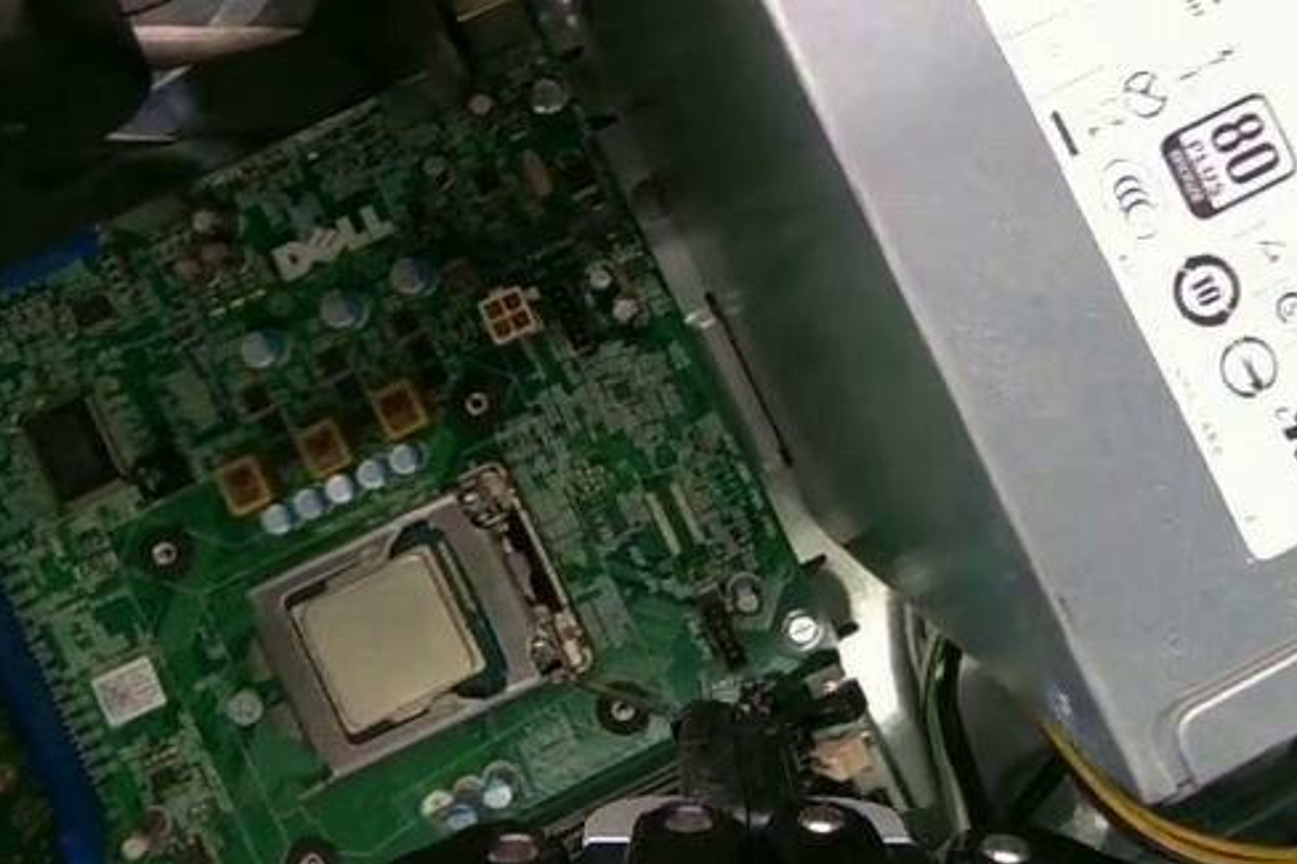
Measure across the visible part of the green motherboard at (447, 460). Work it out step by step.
Real size ~ 16.1 cm
Edge pixels: (29, 640), (703, 351)
Size in pixels = sqrt((703 - 29)**2 + (640 - 351)**2) = 733 px
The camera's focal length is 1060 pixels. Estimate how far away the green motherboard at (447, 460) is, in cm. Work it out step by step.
Depth = focal length * real size / size in pixels = 1060 * 16.1 / 733 = 23.3 cm
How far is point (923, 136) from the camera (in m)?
0.10
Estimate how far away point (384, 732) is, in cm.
22.7
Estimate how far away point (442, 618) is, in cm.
22.7
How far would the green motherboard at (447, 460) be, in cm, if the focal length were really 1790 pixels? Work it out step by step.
Depth = focal length * real size / size in pixels = 1790 * 16.1 / 733 = 39.3 cm
